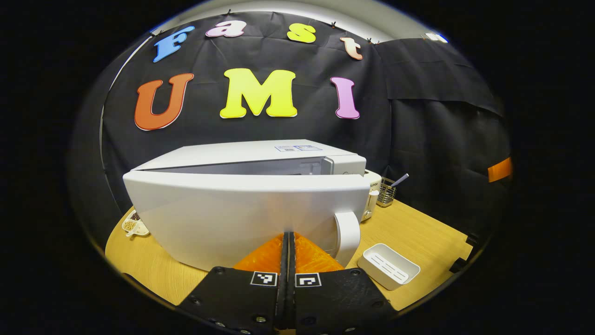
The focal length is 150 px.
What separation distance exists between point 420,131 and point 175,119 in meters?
1.328

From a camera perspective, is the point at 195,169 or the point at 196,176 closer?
the point at 196,176

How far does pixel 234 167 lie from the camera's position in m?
0.180

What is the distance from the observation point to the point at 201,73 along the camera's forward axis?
0.412 m

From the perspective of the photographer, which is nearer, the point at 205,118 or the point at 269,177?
the point at 269,177

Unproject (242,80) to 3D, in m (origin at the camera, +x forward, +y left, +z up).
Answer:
(0.506, 0.235, 0.443)

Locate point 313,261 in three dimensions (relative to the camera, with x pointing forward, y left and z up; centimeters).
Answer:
(8.8, -1.2, -7.4)

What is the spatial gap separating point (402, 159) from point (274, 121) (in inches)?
31.66

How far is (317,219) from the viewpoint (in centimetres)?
13.3

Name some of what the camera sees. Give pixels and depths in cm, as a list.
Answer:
- white ribbed tray [387, 266]: 20.7 cm
- white microwave [261, 156]: 21.1 cm

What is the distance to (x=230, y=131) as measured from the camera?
54.8cm

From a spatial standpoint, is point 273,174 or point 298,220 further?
point 273,174

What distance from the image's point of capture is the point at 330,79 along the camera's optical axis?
2.131 ft

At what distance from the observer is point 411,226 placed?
338 millimetres

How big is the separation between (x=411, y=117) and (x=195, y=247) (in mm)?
1134

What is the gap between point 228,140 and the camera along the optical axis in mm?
553

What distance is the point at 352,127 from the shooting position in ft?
2.445

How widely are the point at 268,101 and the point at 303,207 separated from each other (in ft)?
1.990
